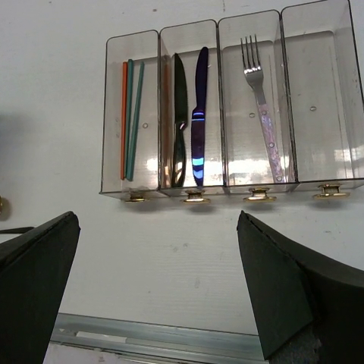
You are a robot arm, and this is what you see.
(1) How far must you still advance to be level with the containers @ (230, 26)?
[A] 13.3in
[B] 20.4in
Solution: A
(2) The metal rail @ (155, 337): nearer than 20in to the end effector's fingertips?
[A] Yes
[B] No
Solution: A
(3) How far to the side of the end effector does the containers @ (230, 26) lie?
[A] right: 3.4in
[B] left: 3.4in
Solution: A
